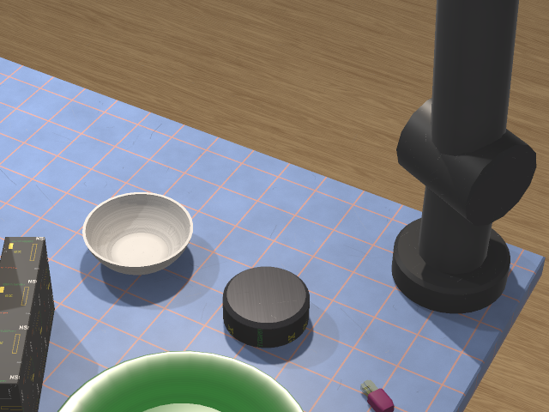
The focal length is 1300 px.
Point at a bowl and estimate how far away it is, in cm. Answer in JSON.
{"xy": [137, 232], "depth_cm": 137.3}
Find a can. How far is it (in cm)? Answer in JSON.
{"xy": [266, 306], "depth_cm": 125.3}
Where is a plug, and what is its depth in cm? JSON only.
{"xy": [377, 397], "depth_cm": 119.8}
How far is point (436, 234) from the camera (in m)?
1.268
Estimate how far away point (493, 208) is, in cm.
122.1
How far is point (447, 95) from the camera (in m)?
1.151
